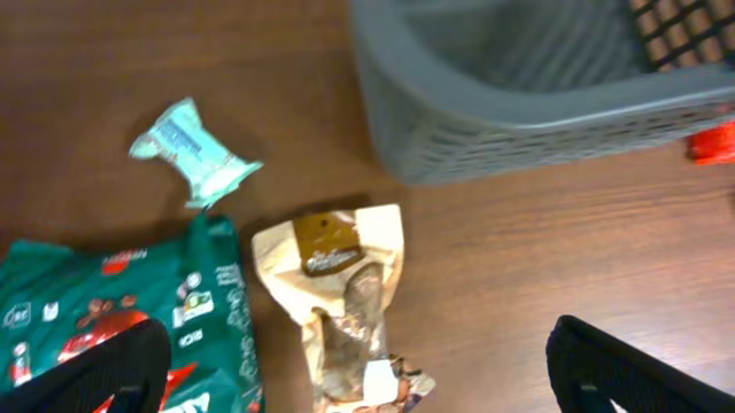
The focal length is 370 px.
If an object at the centre and the green packet at (77, 296) were listed from left to right, would the green packet at (77, 296) be listed before or after the centre object?
1) after
2) before
2

If the gripper's lateral error is its position minus the green packet at (77, 296)'s, with rightward positive in the camera view, is that error positive or negative?
1) positive
2) negative
1

